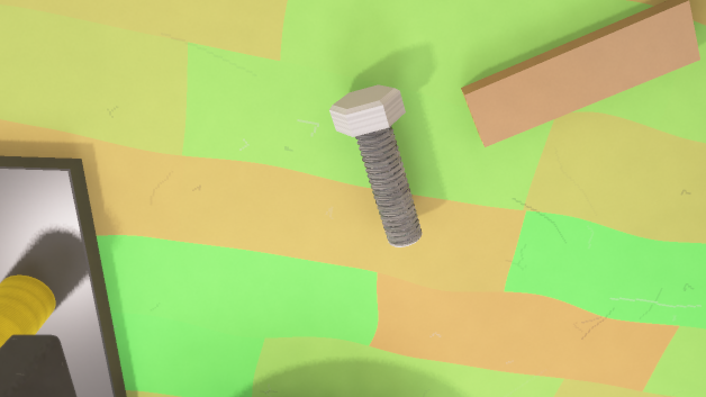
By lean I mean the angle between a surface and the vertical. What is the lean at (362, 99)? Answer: 1°
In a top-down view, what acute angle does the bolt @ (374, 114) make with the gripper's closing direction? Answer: 75°
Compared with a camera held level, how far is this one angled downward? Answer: 63°
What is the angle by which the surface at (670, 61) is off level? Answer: 0°
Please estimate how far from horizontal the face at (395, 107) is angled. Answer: 60°
